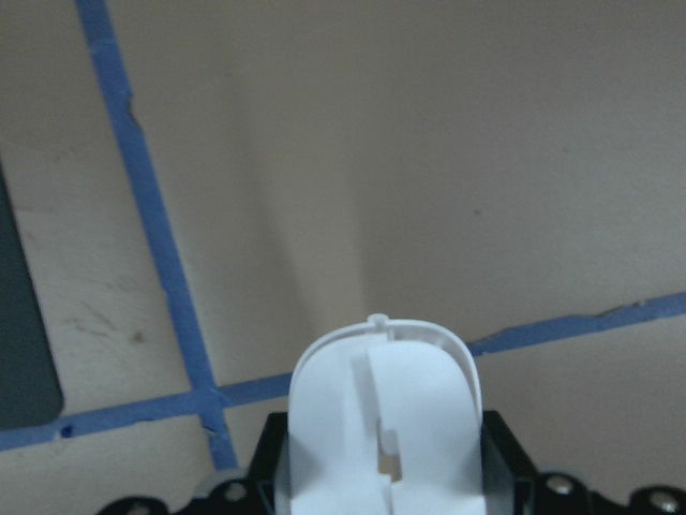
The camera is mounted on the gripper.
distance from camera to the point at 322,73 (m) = 0.18
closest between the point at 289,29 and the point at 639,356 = point at 289,29
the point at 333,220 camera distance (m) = 0.19
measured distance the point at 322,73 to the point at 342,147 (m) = 0.03
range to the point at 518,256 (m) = 0.20
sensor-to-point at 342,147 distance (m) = 0.19
